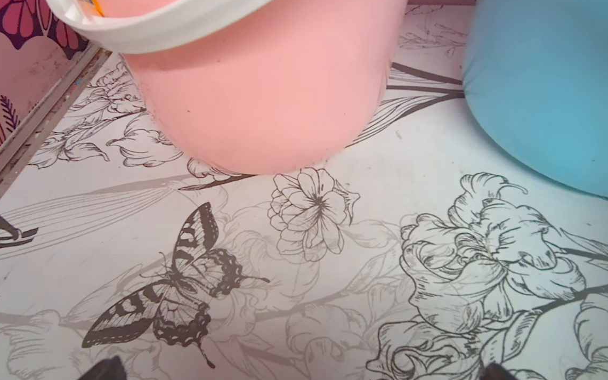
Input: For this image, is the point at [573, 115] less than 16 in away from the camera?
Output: Yep
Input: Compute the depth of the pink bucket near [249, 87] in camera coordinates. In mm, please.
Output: 170 mm
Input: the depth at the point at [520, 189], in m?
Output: 0.22 m
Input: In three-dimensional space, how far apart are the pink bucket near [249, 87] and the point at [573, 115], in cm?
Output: 16 cm
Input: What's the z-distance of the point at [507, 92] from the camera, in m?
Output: 0.20 m
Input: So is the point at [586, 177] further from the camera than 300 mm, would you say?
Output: Nope
